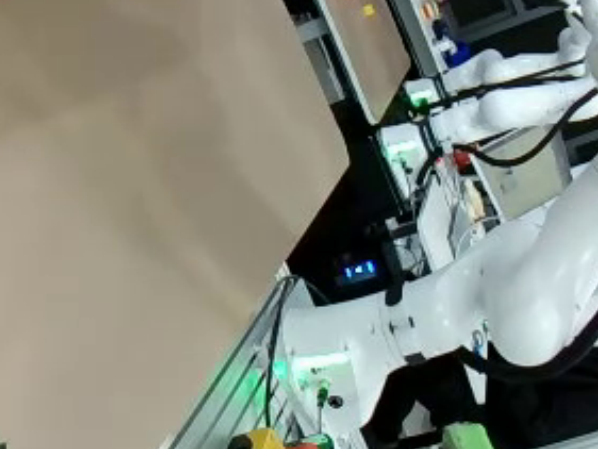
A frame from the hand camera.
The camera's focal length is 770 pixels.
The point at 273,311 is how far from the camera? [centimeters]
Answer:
109.4 cm
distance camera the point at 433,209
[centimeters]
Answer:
237.0 cm
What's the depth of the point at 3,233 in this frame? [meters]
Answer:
0.413 m
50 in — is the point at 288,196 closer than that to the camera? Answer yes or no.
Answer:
yes
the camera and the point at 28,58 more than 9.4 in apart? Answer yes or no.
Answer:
yes
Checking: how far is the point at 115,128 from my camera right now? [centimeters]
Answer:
56.5 cm
